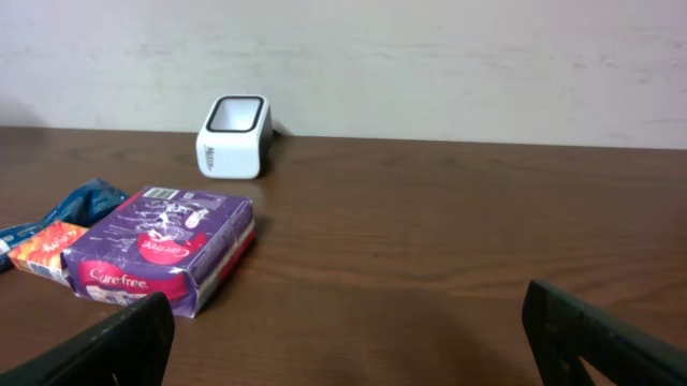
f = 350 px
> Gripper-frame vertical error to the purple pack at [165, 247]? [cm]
down 9
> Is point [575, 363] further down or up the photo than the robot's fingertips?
down
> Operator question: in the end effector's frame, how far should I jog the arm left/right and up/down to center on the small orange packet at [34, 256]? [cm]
left 28 and down 11
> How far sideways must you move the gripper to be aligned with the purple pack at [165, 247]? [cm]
left 14
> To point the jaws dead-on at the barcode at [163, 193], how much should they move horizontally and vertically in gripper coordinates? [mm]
left 180 and down 76
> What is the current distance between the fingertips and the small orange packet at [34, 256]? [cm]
35
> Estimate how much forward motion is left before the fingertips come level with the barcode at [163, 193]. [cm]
24
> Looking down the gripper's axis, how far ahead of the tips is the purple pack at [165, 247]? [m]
0.16
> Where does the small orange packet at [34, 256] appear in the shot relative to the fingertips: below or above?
above
